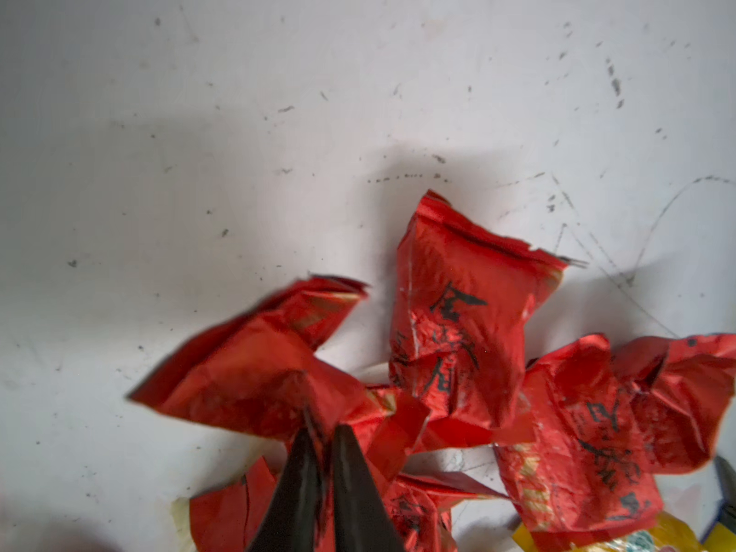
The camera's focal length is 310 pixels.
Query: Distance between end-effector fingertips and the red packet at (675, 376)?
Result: About 0.152m.
